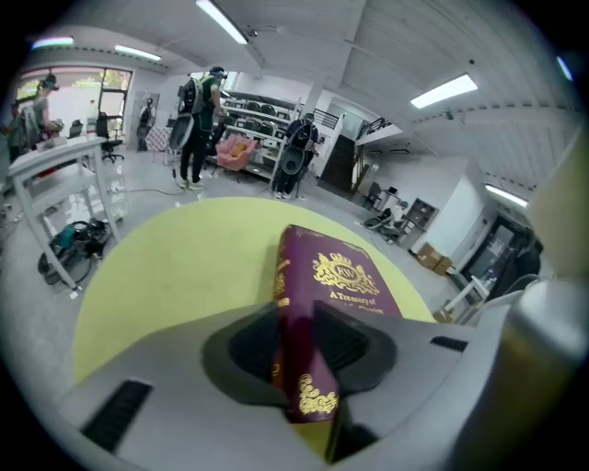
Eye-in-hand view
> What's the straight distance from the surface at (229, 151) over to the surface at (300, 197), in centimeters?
About 181.4 cm apart.
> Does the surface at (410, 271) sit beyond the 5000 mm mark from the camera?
No.
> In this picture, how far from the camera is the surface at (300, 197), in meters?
Estimated at 3.051 m.
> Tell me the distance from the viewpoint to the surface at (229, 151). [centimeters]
I'd say 245.6 cm.
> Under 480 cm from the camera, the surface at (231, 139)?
Yes.
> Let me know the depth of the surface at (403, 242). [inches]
Maybe 117.1 in.
